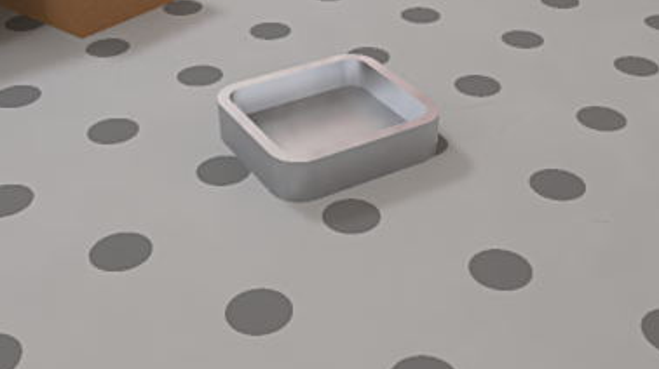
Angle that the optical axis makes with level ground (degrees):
35
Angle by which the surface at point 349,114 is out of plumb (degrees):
90
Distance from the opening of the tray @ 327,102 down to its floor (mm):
13
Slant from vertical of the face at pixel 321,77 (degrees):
0
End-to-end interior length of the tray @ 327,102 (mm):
63
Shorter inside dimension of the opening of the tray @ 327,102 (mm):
56
